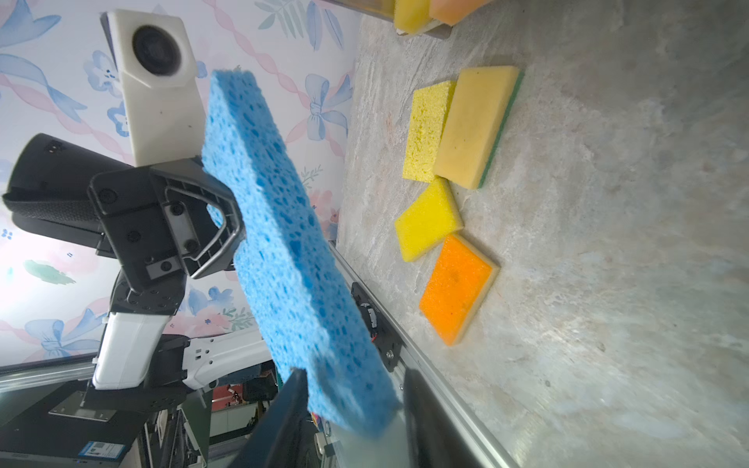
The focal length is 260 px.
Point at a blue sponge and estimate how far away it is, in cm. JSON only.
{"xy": [305, 311], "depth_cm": 10.2}
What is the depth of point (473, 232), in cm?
31.5
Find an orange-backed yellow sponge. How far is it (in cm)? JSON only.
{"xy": [458, 285], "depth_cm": 30.9}
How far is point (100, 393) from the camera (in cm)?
35.0
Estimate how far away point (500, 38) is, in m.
0.281
